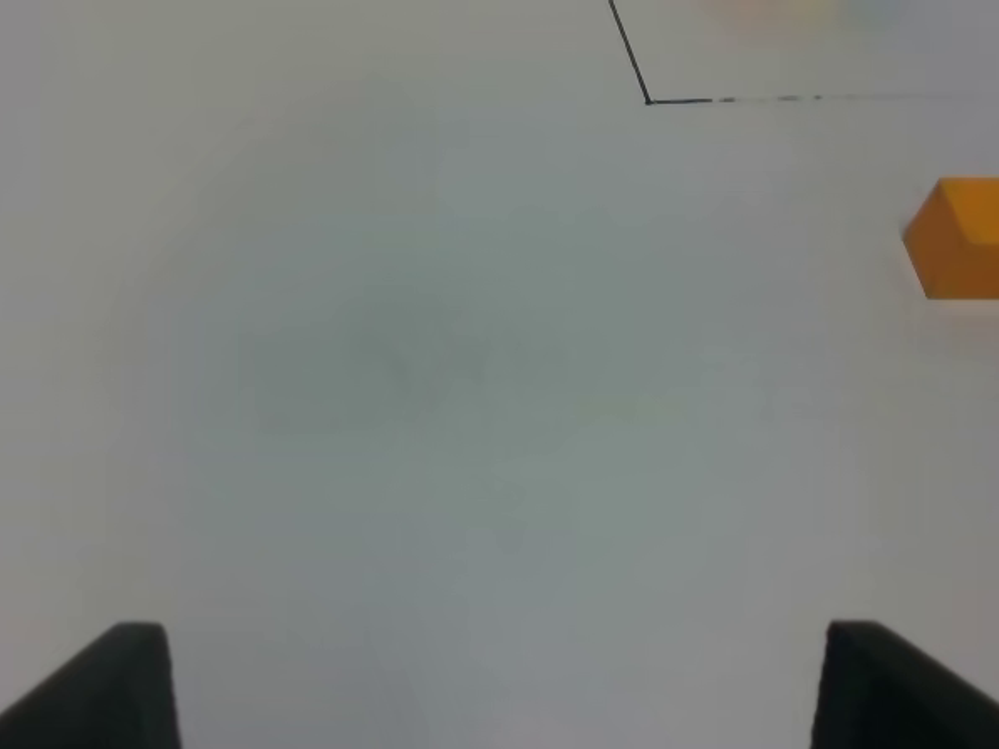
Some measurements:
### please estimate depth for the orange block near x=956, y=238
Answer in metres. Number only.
0.434

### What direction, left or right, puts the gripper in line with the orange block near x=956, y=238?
right

